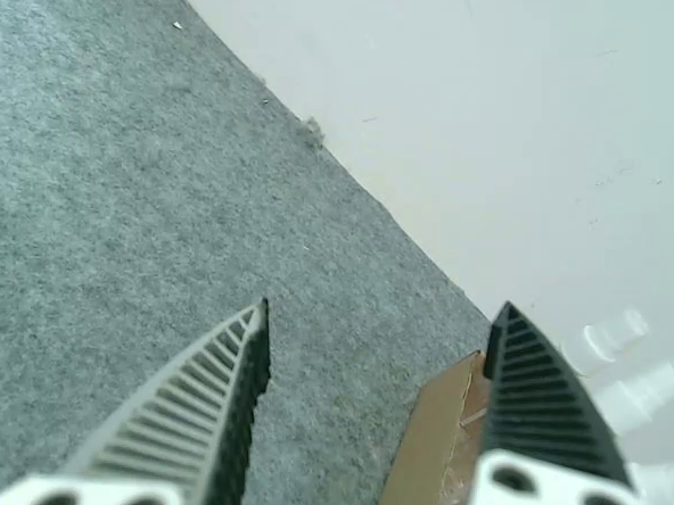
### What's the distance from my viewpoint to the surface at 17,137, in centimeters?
26.6 cm.

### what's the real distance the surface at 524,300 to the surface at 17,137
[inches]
Roughly 16.2 in.

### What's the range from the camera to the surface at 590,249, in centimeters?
I'd estimate 43.9 cm.

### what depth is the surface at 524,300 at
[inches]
The camera is 18.8 in from the surface at 524,300.

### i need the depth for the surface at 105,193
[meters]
I'd say 0.279 m.

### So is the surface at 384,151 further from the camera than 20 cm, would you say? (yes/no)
yes

